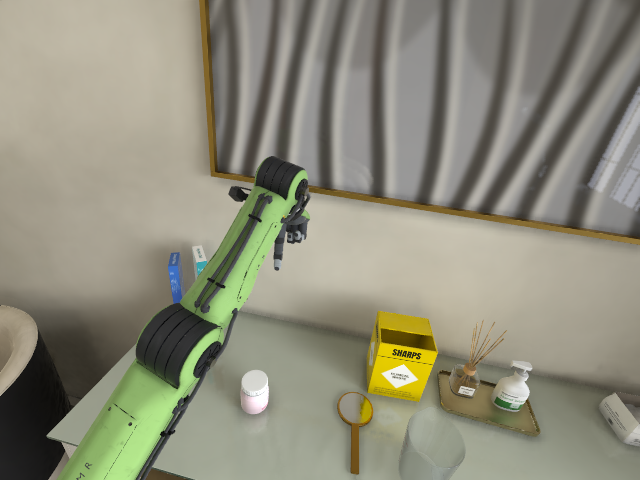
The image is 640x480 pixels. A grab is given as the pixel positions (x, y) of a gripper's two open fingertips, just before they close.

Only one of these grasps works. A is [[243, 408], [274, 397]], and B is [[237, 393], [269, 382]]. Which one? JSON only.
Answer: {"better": "B", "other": "slips"}

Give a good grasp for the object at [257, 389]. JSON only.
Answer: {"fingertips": [[237, 390], [272, 387]]}

